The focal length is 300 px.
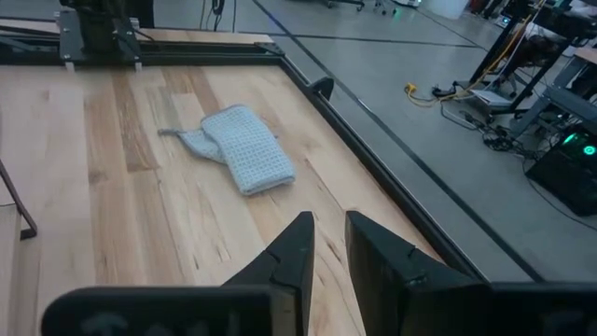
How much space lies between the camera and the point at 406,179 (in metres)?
1.94

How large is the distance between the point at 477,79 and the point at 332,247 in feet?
10.95

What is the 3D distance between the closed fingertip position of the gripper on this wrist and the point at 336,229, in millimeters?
318

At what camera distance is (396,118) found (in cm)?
251.7

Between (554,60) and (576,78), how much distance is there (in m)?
0.26

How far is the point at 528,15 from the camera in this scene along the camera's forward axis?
97.37 inches

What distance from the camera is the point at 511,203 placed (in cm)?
203.7

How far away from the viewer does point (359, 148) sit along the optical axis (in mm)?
549

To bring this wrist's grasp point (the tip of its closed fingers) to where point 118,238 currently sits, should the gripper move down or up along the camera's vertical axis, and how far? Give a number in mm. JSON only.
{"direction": "down", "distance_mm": 57}

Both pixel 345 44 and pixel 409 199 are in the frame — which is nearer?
pixel 409 199

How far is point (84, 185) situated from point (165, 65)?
0.34 metres

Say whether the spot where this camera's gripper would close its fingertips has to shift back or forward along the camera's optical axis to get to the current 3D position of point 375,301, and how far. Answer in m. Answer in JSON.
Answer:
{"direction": "back", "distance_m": 0.034}

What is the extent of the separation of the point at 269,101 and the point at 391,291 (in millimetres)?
573

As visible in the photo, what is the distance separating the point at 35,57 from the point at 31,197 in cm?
31.6

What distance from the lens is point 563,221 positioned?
6.644 ft

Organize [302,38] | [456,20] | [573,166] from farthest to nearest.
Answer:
[456,20]
[302,38]
[573,166]

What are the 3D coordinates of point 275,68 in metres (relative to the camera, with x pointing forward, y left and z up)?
(0.716, 0.056, 0.239)

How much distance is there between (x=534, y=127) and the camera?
8.915ft

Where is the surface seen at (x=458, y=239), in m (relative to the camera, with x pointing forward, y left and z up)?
(1.669, -0.881, -0.385)

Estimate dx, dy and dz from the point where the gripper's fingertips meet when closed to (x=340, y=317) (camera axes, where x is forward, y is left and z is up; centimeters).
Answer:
(22.1, -3.5, -14.3)

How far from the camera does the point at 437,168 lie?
2.13 m

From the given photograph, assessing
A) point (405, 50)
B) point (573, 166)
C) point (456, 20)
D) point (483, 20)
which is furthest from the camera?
point (483, 20)

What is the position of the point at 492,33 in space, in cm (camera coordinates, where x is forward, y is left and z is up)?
(514.9, -330.7, 234.8)

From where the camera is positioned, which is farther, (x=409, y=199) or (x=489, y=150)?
(x=489, y=150)

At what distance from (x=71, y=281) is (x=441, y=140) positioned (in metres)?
2.57

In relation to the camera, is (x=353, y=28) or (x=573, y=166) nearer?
(x=573, y=166)

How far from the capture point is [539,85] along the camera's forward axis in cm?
283.5
